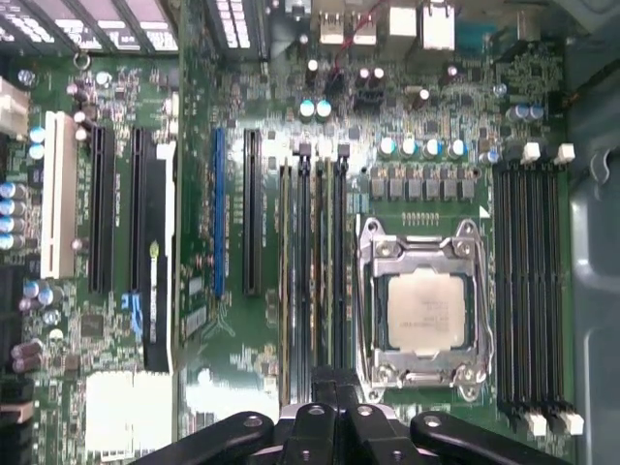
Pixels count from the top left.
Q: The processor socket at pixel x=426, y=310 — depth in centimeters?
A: 21.0cm
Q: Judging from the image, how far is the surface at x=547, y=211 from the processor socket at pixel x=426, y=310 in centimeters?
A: 9.4cm
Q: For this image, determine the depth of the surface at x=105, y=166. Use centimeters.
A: 20.2cm
